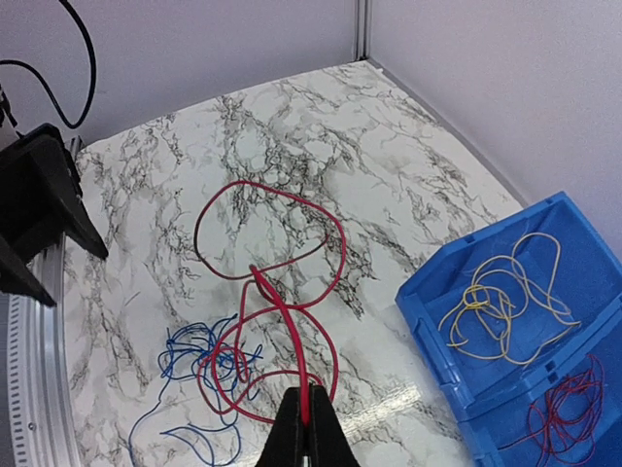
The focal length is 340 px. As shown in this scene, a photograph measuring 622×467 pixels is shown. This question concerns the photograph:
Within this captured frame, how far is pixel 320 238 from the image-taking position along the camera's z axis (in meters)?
0.441

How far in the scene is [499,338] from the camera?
0.334 metres

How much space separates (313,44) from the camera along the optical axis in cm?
72.8

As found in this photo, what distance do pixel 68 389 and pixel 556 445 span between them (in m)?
0.600

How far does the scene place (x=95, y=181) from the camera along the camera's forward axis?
54.4cm

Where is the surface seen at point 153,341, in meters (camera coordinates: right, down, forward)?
(-0.182, 0.134, 0.366)

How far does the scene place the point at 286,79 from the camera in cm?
69.4

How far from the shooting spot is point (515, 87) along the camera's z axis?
407 millimetres

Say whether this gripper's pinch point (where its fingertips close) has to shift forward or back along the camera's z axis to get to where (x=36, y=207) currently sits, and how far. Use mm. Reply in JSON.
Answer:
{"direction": "forward", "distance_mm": 76}

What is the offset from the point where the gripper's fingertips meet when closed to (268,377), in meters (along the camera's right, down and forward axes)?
(-0.039, 0.106, 0.247)

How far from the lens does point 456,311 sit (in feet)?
1.186

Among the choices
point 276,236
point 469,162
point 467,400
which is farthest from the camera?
point 469,162

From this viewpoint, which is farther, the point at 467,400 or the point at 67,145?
the point at 67,145

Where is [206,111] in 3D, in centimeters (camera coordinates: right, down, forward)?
(-19.8, -24.5, 63.9)

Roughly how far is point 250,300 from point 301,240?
10.4cm

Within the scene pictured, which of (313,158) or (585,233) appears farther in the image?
(313,158)

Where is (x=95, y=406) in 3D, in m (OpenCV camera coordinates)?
(-0.252, 0.212, 0.315)

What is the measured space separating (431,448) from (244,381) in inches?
8.44

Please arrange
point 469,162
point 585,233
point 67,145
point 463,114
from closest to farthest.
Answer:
1. point 585,233
2. point 469,162
3. point 463,114
4. point 67,145

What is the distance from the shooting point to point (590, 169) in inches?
13.05

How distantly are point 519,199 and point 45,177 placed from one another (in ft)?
1.930

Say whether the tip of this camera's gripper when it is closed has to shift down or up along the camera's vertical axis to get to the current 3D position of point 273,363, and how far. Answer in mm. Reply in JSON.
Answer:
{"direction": "down", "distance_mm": 93}

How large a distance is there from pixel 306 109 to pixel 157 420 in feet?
1.858

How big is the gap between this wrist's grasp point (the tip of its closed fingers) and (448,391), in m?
0.251

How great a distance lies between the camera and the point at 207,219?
0.471 m

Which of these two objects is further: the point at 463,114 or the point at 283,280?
the point at 463,114

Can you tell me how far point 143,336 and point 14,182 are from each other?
277 mm
